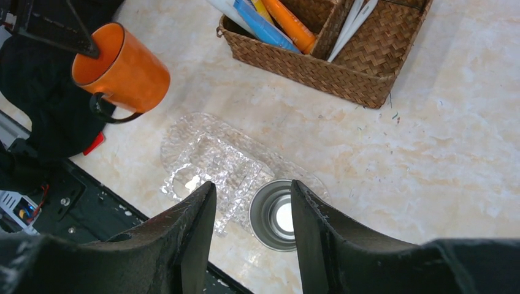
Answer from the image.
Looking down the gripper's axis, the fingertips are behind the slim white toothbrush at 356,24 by 33.8 centimetres.
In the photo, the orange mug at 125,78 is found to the left of the gripper.
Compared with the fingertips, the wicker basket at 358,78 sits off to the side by 12.8 centimetres to the right.
